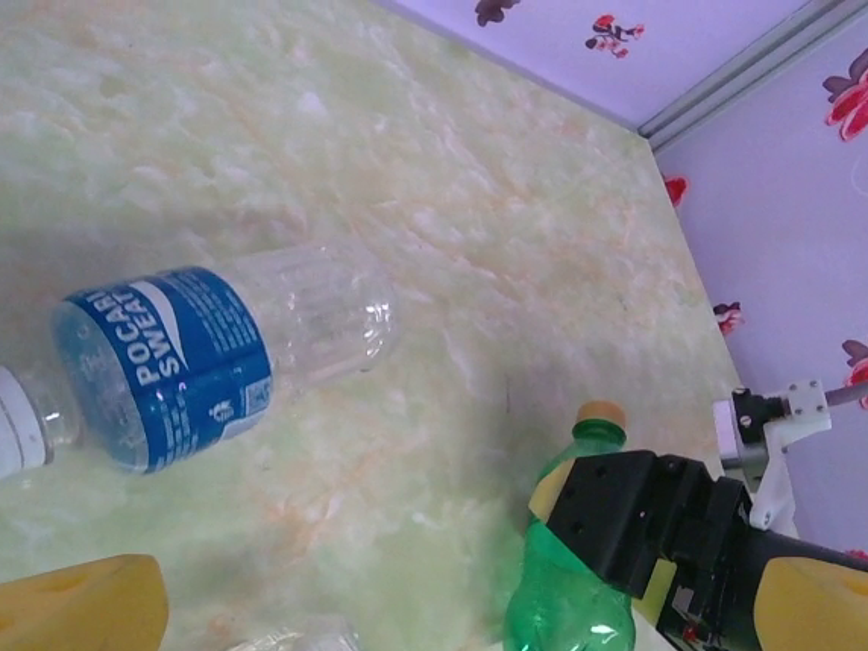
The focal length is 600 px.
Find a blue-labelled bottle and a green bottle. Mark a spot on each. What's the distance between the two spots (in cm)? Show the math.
Blue-labelled bottle: at (173, 360), depth ≈ 18.0 cm
Green bottle: at (568, 628), depth ≈ 27.0 cm
Difference in the image plane ≈ 18.3 cm
Depth difference = 27.0 - 18.0 = 9.0 cm
Distance = √(difference in the image plane² + depth difference²) = √(18.3² + 9.0²) = 20.4 cm
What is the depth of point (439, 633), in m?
0.280
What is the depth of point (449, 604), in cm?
28.9
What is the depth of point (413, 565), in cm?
28.4
